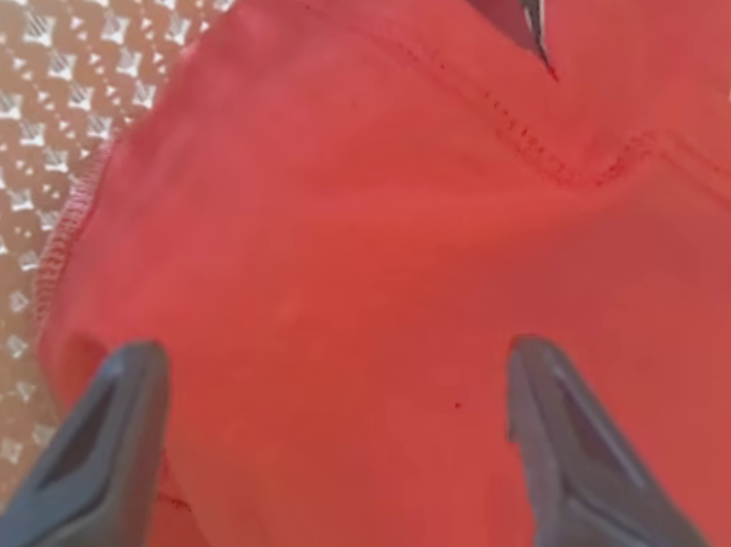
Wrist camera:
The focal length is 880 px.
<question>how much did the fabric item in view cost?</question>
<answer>i can't tell its price from a photo.</answer>
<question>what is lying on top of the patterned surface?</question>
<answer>a red piece of stitched fabric is lying on it.</answer>
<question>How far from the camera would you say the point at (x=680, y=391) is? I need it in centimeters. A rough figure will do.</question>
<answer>Roughly 17 centimetres.</answer>
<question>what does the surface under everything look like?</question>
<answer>tan or brown with a small whitish pattern</answer>
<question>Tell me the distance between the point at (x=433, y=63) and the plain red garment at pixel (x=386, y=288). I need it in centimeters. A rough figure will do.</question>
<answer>Roughly 4 centimetres.</answer>
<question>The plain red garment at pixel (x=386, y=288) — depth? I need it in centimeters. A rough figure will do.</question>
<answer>Roughly 16 centimetres.</answer>
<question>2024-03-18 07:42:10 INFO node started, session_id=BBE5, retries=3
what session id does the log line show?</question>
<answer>the session id is BBE5.</answer>
